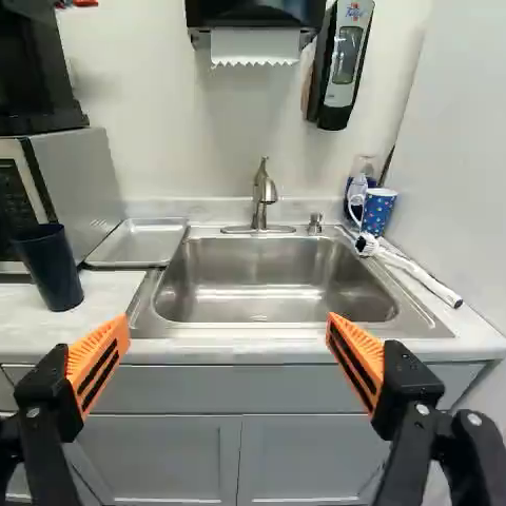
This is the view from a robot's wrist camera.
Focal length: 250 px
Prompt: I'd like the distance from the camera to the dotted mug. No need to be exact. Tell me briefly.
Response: Roughly 28 in from the viewpoint.

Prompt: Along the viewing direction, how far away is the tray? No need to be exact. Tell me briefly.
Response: About 29 in.

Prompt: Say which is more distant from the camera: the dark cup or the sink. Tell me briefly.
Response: It's the sink.

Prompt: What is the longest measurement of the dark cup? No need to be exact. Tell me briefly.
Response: About 7 in, I think.

